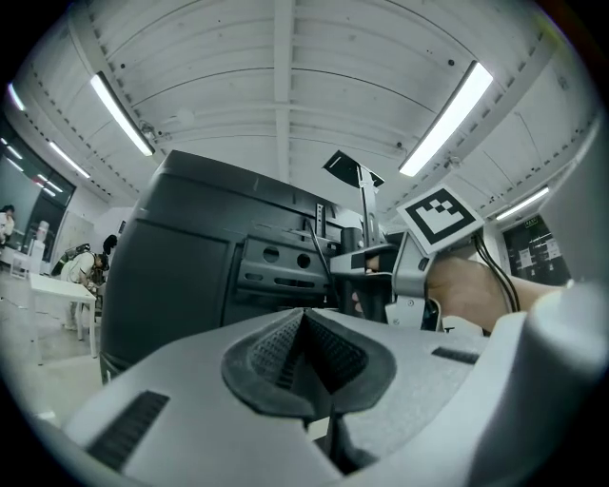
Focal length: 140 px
depth excess of the point at (351,128) over the point at (300,229) - 83 cm
the point at (232,134) range from camera - 135 cm
farther from viewpoint the point at (179,286) vs the point at (293,209) - The point at (293,209)
